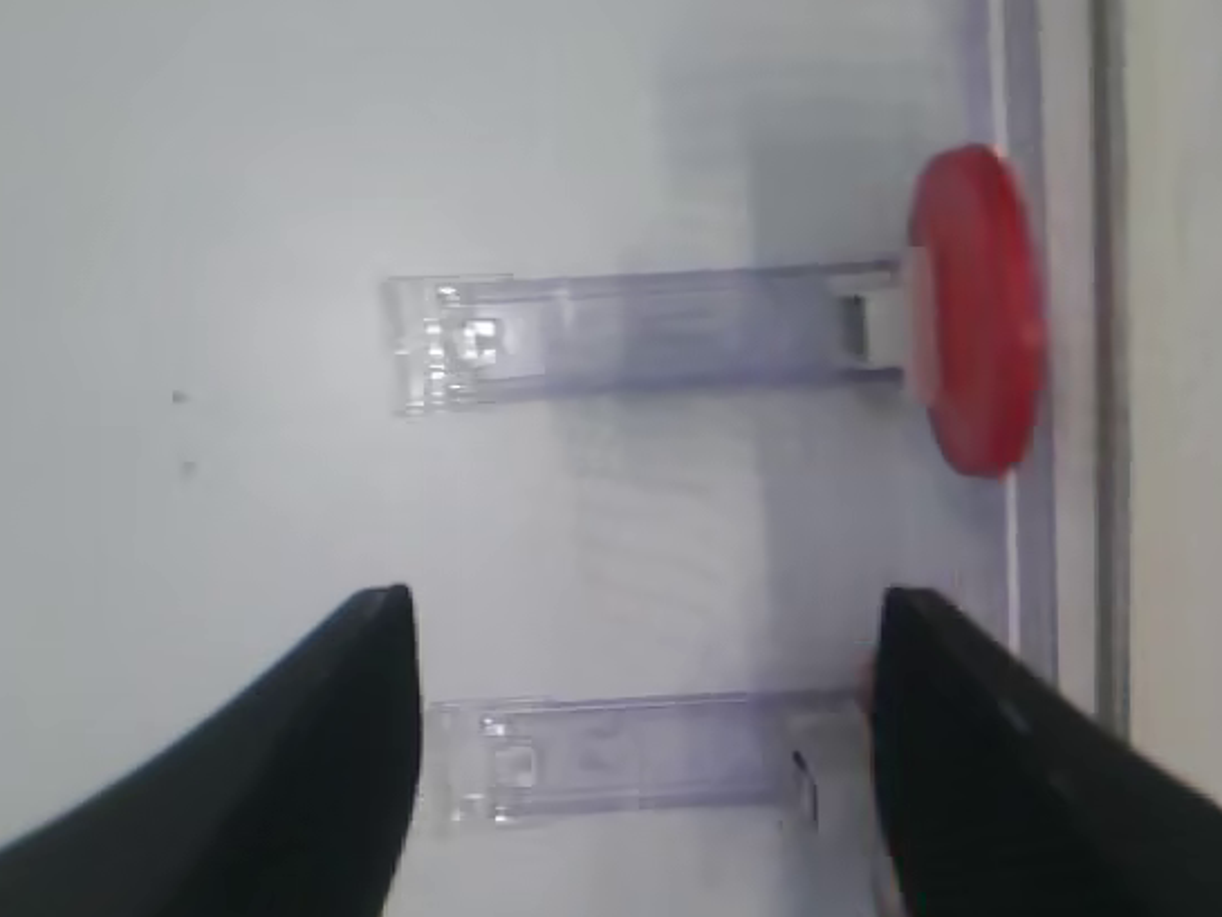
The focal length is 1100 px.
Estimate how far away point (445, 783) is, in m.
0.333
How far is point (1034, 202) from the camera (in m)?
0.310
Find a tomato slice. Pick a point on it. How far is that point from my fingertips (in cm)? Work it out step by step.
Where the fingertips would meet: pixel (650, 630), depth ≈ 12.1 cm
Tomato slice: pixel (976, 337), depth ≈ 25.2 cm
Forward = object depth − fingertip depth = 25.2 − 12.1 = 13.1 cm
Right of the fingertips ≈ 7.6 cm
Down from the fingertips ≈ -3.7 cm
Distance = √(forward² + right² + down²) = √(13.1² + 7.6² + (-3.7)²) = 15.6 cm
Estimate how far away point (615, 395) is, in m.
0.319
